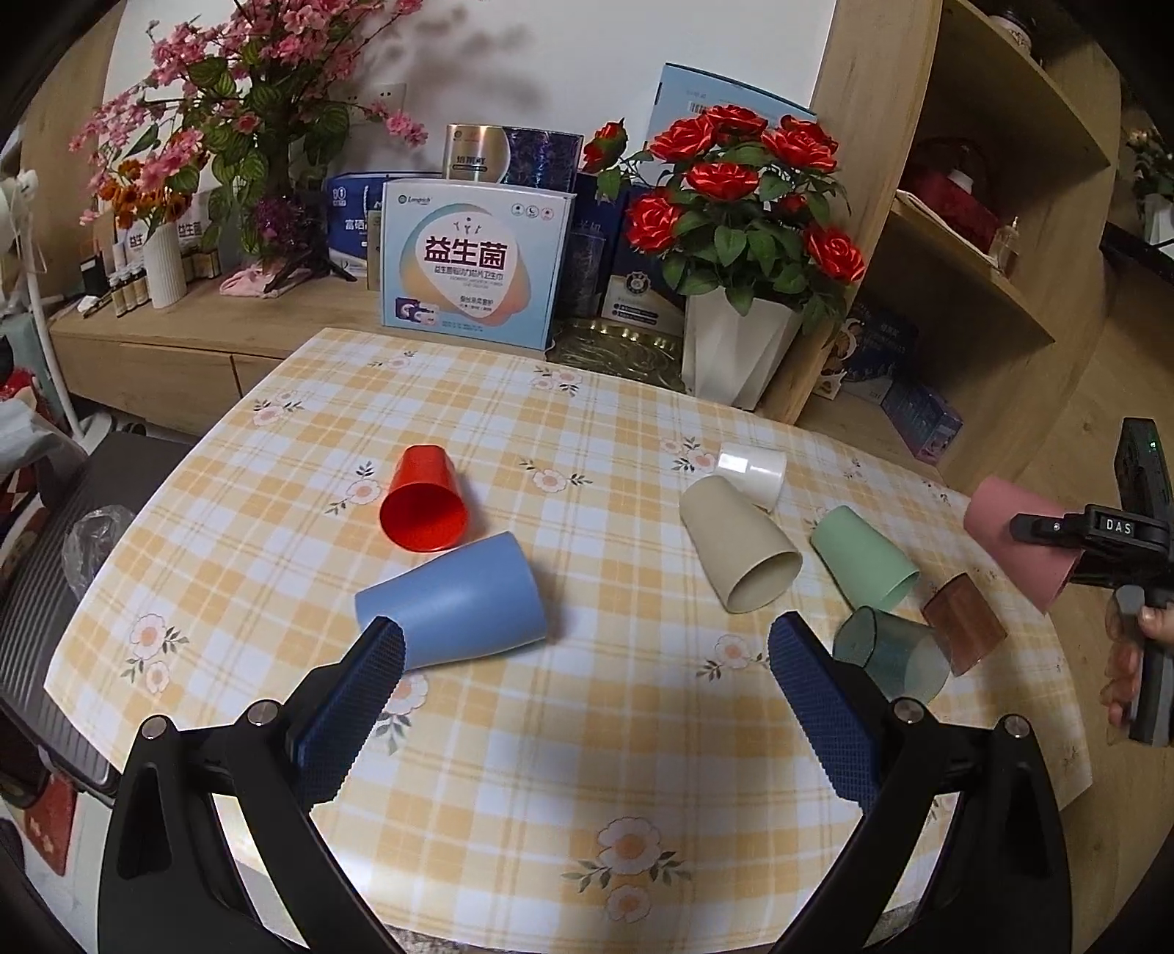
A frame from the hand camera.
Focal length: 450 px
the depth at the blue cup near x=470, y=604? About 23.8 centimetres from the camera.
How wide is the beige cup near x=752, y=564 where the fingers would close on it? Close to 6.3 centimetres.
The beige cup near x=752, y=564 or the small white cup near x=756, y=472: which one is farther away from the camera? The small white cup sits farther back.
